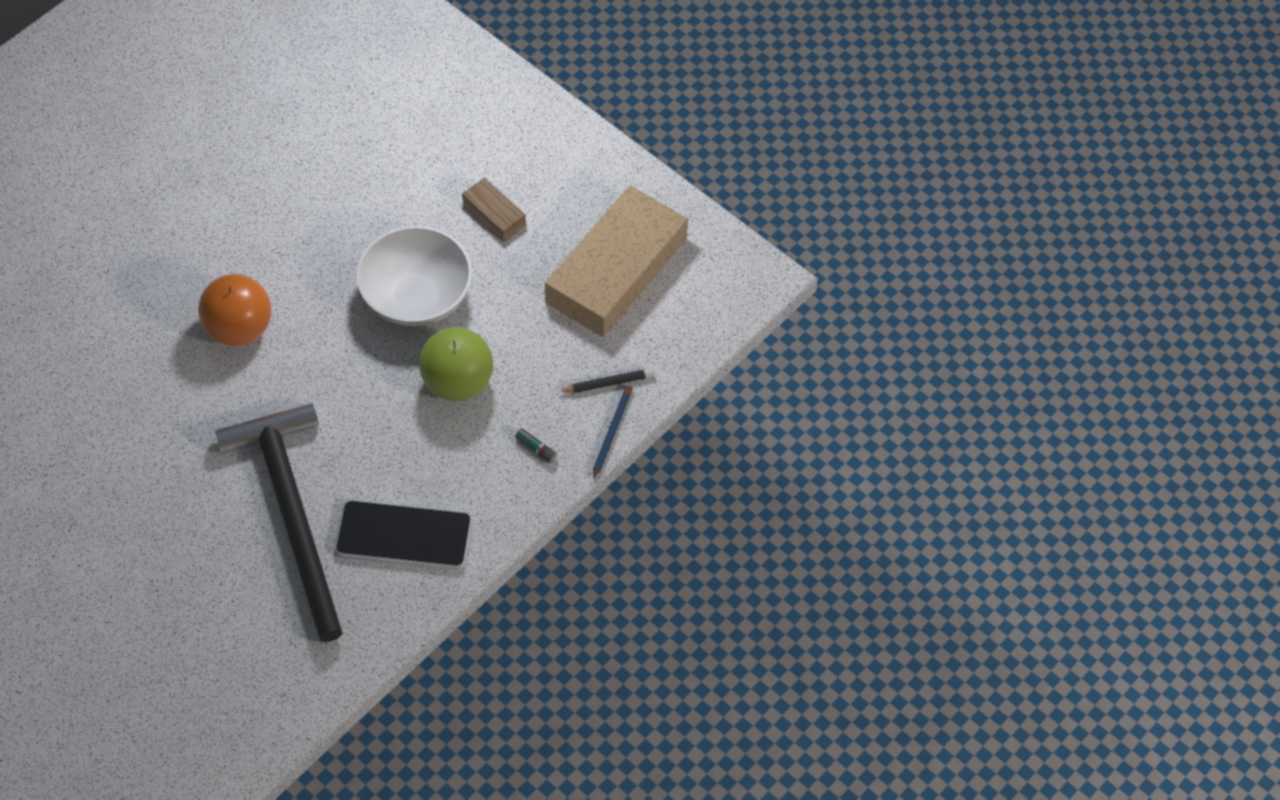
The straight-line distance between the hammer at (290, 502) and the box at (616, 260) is 0.46 m.
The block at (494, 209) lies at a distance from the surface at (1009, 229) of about 1.11 m.
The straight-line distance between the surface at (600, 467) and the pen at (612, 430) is 0.05 m.
